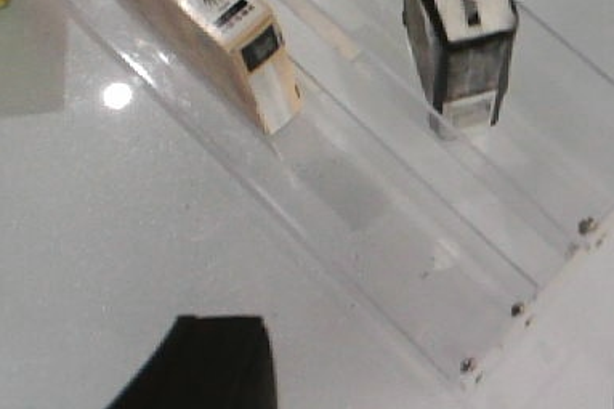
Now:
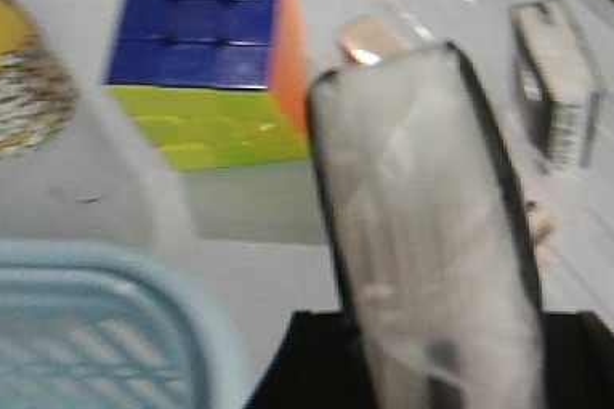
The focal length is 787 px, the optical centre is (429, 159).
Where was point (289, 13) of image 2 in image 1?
out of view
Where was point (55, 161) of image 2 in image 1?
out of view
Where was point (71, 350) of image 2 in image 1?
out of view
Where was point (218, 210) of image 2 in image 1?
out of view
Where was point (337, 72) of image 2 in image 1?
moved
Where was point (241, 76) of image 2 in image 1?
out of view
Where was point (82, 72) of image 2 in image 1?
out of view
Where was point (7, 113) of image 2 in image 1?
out of view
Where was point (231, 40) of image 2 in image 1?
out of view
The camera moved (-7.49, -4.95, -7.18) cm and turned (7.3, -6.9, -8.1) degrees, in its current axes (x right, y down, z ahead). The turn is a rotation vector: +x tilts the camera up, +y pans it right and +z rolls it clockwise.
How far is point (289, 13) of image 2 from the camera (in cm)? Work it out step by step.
Same point in image 1: out of view, so can't triangulate
Estimated depth ≈ 45.8 cm
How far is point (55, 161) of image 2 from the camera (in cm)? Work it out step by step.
Same point in image 1: out of view, so can't triangulate
Estimated depth ≈ 50.2 cm
